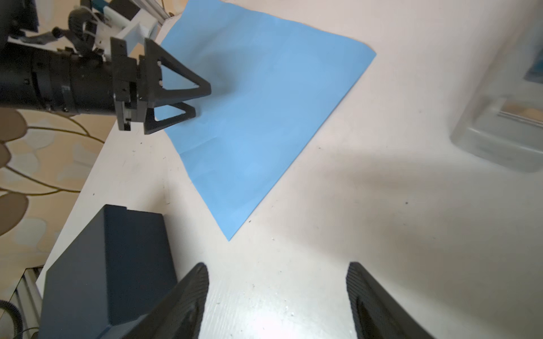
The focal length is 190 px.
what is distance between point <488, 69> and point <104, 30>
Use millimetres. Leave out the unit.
405
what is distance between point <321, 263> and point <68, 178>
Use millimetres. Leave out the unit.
664
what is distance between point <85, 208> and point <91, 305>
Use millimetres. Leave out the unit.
334
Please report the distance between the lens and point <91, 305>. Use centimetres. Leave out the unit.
18.2
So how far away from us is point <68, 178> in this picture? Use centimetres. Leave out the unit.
48.8
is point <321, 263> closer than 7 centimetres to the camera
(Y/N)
N
